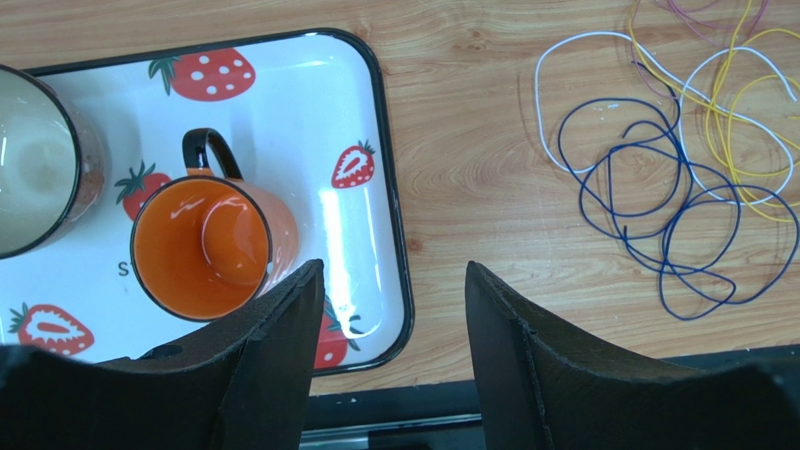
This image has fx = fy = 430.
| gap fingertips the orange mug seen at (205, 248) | 9.5 inches |
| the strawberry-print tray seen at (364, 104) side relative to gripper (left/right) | Left |
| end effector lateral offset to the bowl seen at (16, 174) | 11.5 inches left |
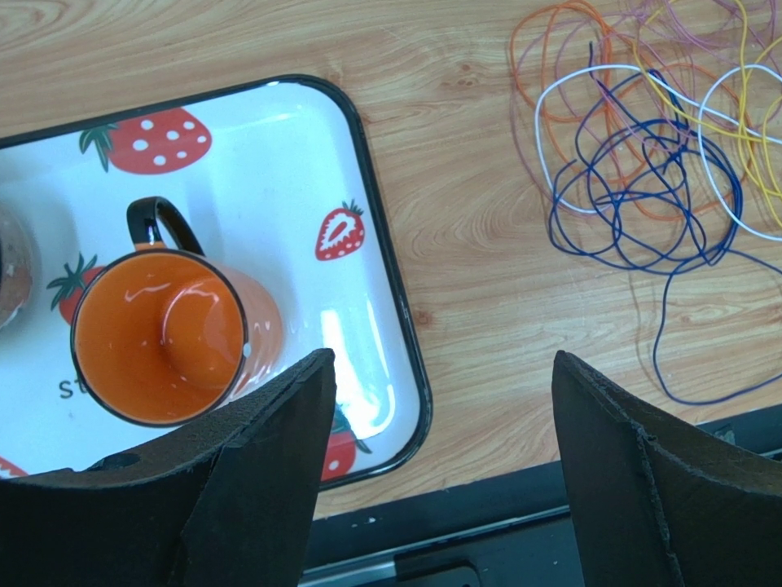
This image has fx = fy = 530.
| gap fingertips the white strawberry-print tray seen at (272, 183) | 9.9 inches |
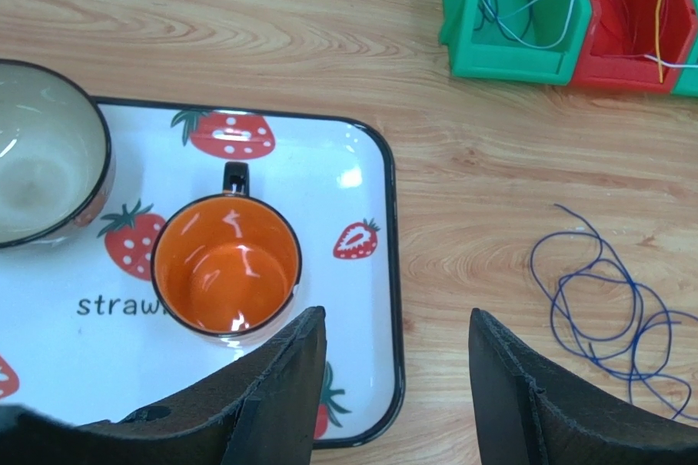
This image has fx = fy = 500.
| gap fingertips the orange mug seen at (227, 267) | 10.2 inches |
